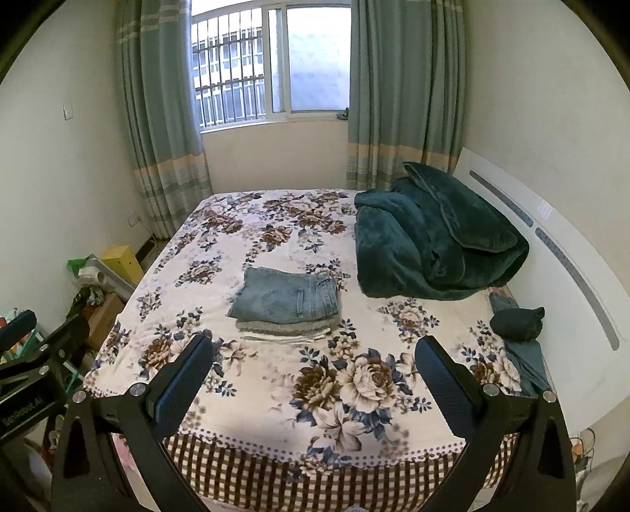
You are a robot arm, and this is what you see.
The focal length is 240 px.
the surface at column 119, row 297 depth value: 4.3 ft
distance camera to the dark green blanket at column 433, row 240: 2.8 ft
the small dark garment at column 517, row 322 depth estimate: 2.2 ft
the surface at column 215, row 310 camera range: 2.8 ft
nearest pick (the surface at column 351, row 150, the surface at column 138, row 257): The surface at column 351, row 150
